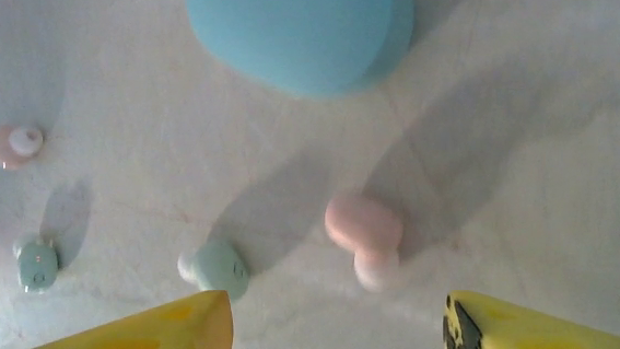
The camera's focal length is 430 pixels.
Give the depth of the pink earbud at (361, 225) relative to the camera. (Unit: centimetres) 12.2
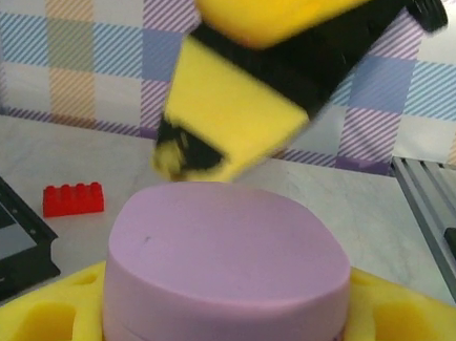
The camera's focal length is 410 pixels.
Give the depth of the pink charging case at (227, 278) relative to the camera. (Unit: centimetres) 5.3
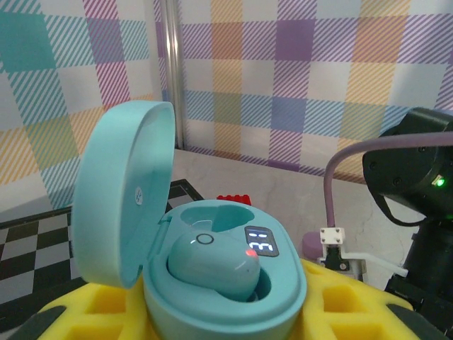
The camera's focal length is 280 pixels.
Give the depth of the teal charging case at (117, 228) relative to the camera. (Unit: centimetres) 5.1
